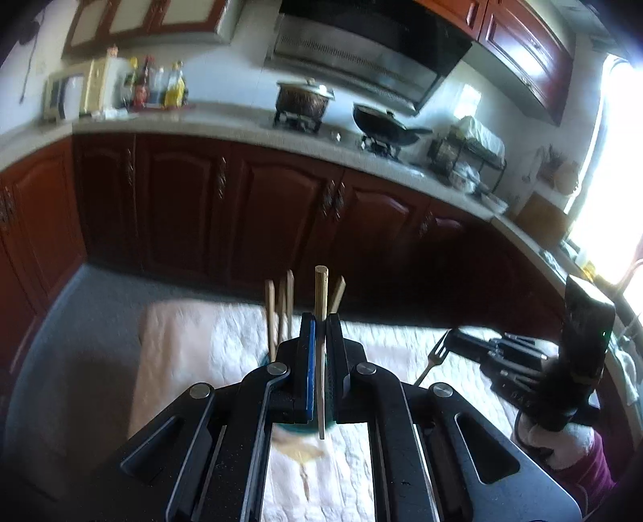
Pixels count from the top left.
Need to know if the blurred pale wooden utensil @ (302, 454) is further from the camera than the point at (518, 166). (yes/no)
No
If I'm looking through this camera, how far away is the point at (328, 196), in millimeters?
891
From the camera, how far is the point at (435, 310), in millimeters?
1309
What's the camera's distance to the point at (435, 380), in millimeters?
465
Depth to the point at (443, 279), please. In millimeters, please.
1219
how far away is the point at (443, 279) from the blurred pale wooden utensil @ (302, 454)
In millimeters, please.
1179
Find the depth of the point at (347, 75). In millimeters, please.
1004
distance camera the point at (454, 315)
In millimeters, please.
1157
